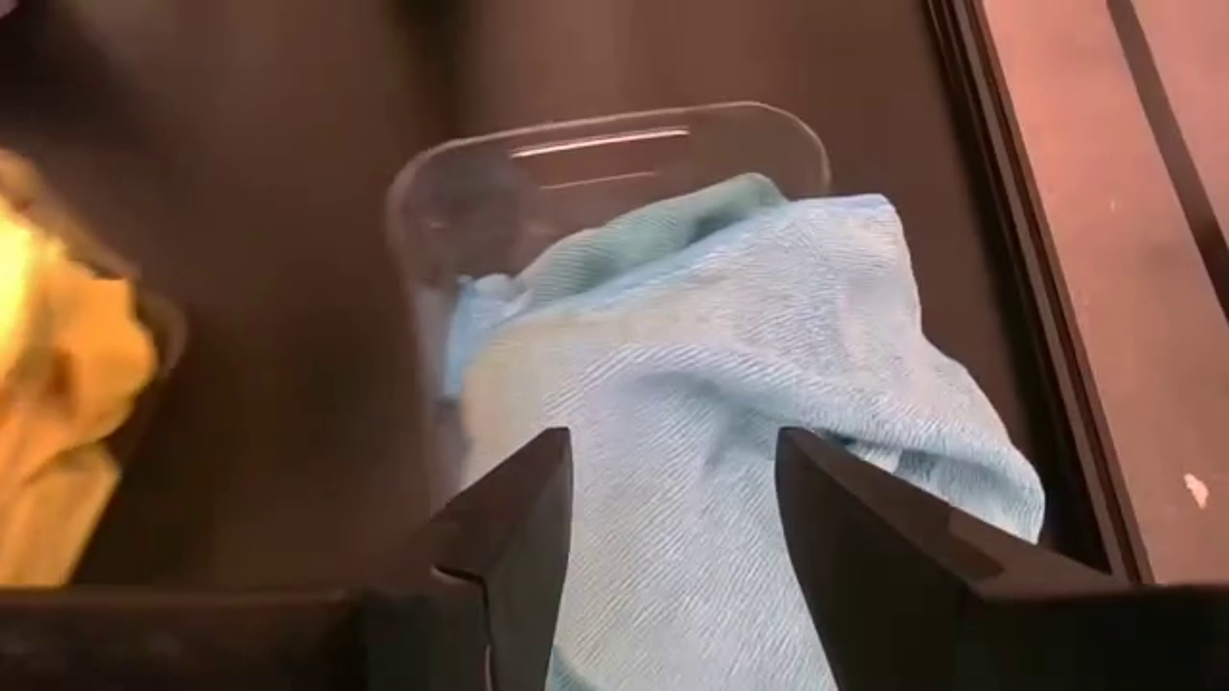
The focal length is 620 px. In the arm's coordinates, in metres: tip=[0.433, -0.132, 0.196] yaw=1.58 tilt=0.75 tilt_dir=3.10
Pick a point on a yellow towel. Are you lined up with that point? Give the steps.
Yellow towel: pixel (79, 356)
Where the gripper would land if it went straight down: (647, 503)
Offset right in the picture ≈ -0.228 m
Offset up in the picture ≈ 0.067 m
Picture right, in the arm's axes = (cos(yaw), sin(yaw)) = (cos(1.58), sin(1.58)) = (-0.009, 1.000)
Picture up, in the arm's axes = (-sin(yaw), cos(yaw)) = (-1.000, -0.009)
Move = offset right × picture right + offset up × picture up = -0.228 × (-0.009, 1.000) + 0.067 × (-1.000, -0.009) = (-0.065, -0.229) m
New position = tip + move = (0.433, -0.132) + (-0.065, -0.229) = (0.368, -0.361) m
Length of the move = √((-0.065)² + (-0.229)²) = 0.238 m
Lined up (within 0.02 m)? 0.238 ≥ 0.02, so no
